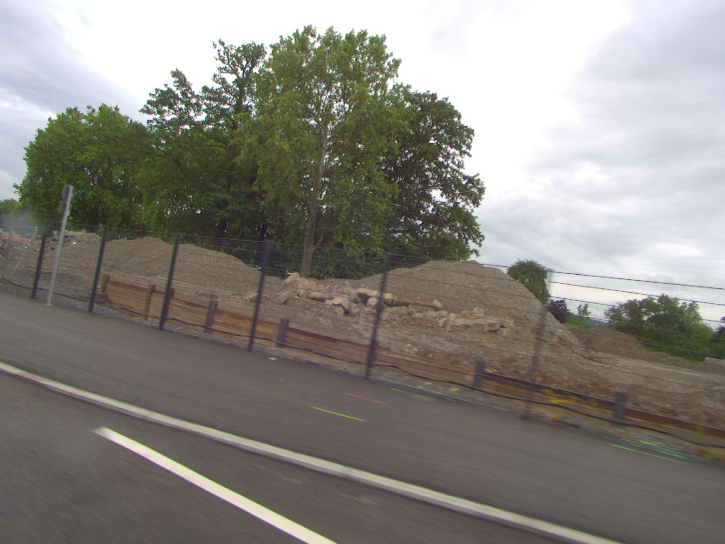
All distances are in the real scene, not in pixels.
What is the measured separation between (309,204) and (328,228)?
3.49 m

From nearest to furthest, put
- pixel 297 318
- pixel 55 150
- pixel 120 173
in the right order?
pixel 297 318, pixel 55 150, pixel 120 173

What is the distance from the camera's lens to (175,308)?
47.1 ft

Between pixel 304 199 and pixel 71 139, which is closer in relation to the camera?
pixel 304 199

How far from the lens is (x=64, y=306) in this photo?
1105 centimetres

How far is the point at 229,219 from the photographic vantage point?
45.3 m

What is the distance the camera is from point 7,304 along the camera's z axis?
9912mm

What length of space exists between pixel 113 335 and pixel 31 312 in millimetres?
2986

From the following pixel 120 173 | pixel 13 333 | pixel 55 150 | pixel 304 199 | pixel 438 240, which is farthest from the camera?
pixel 120 173

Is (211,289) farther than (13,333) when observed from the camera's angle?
Yes

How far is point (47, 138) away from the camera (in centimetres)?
6721

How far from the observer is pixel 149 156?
42.4 m

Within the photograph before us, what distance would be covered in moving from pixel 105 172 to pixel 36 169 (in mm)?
12227

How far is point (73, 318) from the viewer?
30.5 feet

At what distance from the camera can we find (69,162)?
217ft

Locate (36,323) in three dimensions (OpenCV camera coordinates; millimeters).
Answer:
(-6138, 921, 8158)

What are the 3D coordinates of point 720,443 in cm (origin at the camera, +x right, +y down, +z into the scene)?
(618, 285, 793)

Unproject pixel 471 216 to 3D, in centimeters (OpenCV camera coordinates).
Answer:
(1083, -536, 4544)

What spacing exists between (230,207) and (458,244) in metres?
20.8

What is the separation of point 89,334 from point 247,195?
38817 millimetres

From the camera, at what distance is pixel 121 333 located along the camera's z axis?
27.6ft

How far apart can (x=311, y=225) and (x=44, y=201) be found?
53.8m

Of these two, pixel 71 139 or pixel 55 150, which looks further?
pixel 71 139
